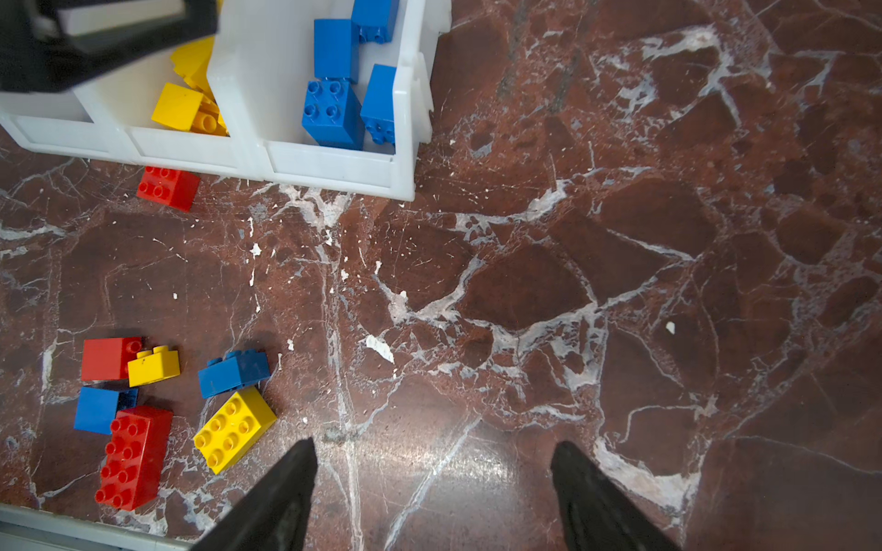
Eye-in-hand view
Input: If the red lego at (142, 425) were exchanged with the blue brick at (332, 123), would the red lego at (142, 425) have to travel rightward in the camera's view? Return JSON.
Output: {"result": "yes"}
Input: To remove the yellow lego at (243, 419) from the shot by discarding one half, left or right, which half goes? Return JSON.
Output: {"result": "left"}
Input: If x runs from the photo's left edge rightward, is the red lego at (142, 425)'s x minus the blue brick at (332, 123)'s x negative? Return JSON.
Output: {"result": "yes"}
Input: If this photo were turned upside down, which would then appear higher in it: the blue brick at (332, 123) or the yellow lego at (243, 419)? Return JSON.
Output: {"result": "the yellow lego"}
